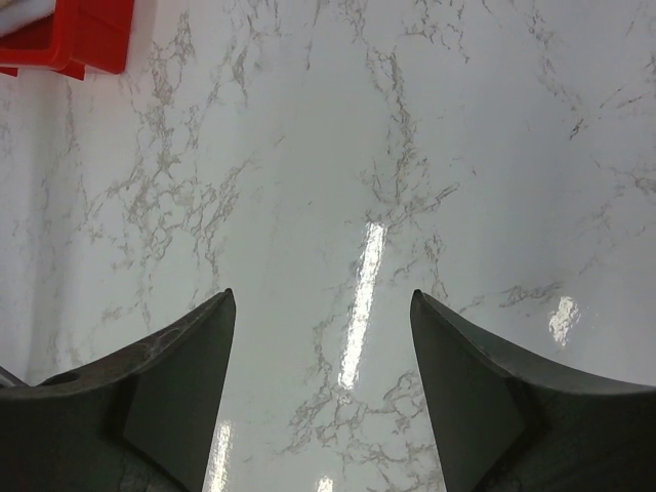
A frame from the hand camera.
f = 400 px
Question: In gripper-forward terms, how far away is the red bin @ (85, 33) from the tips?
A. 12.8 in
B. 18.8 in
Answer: A

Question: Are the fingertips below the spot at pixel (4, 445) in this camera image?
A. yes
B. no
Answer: B

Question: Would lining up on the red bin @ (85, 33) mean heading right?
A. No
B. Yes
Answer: A

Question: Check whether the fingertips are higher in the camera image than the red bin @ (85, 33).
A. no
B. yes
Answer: A

